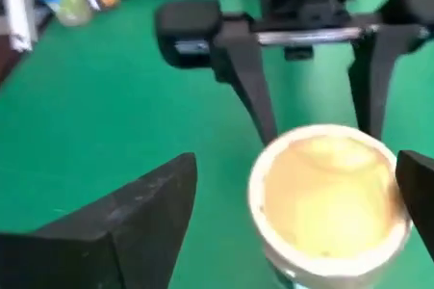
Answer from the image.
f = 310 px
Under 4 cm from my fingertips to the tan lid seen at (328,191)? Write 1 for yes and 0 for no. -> 1
